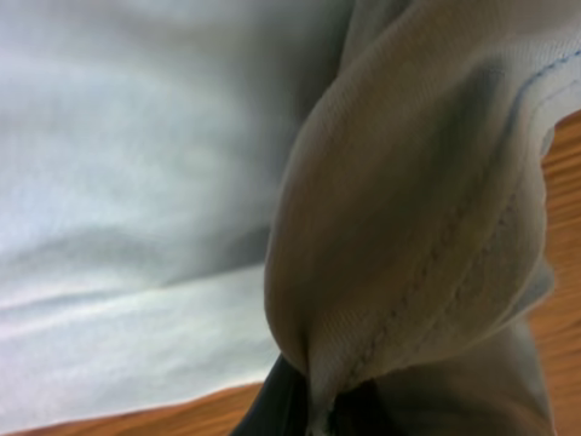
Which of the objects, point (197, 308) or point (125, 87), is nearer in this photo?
point (125, 87)

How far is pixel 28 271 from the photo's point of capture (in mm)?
172

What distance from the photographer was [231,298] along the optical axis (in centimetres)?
17.0

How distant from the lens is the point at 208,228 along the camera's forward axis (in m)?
0.151

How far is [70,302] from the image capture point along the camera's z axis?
18.1 centimetres

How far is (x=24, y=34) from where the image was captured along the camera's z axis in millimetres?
119

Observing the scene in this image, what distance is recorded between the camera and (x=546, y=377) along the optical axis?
175mm

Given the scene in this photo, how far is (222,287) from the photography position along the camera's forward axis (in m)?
0.167

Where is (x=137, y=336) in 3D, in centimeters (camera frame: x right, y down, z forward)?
(-7.1, 5.5, 18.9)

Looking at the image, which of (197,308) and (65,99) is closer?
(65,99)

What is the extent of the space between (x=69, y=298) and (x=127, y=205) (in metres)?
0.063

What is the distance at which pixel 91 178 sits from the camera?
0.144 meters

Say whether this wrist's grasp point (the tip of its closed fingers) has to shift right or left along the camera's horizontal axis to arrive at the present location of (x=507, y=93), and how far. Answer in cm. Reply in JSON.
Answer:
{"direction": "right", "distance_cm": 5.5}

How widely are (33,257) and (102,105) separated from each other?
79 mm

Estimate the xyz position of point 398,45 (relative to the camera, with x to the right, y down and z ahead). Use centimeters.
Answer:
(2.9, -4.5, 10.1)

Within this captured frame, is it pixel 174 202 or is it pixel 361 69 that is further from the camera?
pixel 174 202

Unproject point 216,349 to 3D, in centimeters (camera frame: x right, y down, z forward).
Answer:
(-3.5, 6.2, 18.9)

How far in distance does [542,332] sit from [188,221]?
15.5cm

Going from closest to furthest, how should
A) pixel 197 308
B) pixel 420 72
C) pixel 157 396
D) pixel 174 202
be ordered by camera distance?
pixel 420 72, pixel 174 202, pixel 197 308, pixel 157 396

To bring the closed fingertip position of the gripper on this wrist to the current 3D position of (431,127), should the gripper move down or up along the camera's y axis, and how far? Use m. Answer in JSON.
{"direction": "up", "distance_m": 0.060}

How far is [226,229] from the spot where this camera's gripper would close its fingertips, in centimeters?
7.0

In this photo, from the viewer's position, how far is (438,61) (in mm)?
103

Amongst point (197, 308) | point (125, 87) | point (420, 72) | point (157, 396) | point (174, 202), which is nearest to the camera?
point (420, 72)

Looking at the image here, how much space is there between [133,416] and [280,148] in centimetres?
19.1

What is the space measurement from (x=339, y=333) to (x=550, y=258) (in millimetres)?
106

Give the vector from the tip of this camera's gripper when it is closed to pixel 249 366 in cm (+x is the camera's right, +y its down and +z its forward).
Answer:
(-2.6, 3.8, 9.8)

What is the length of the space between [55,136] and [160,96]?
0.135 ft
